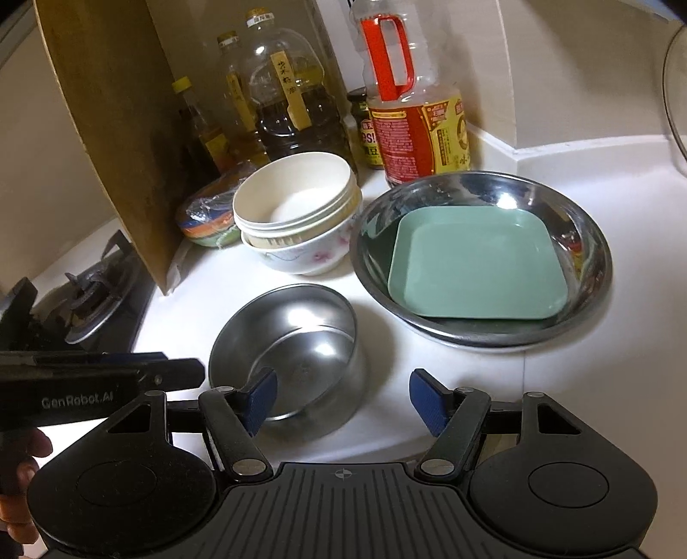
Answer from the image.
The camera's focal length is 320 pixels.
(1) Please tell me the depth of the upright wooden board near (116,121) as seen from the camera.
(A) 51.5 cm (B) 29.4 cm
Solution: B
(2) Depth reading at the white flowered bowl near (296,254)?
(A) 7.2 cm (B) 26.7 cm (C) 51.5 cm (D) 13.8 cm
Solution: B
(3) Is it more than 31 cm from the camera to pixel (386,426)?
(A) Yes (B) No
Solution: B
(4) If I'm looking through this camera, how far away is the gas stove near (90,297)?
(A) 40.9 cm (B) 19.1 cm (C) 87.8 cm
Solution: A
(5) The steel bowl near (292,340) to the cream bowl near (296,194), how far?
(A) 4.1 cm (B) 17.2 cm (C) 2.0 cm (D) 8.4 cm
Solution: B
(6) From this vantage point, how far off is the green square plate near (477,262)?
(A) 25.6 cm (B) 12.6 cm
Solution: A
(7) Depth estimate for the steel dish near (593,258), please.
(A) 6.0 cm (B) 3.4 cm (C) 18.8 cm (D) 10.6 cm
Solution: C
